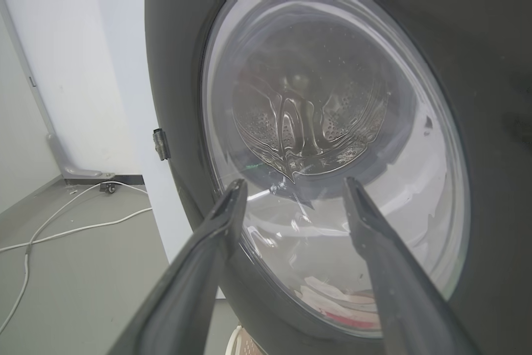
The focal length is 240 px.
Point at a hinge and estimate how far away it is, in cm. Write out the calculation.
Position in the image: (160, 147)
Endpoints: (157, 128), (164, 159)
Size in pixels = sqrt((164 - 157)^2 + (159 - 128)^2) = 32 px
Physical size: about 4.8 cm
Depth = focal length * physical size / size in pixels = 240 * 4.8 / 32 = 36.0 cm
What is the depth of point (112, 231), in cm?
84.9
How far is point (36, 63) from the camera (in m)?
0.840
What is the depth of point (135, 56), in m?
0.335
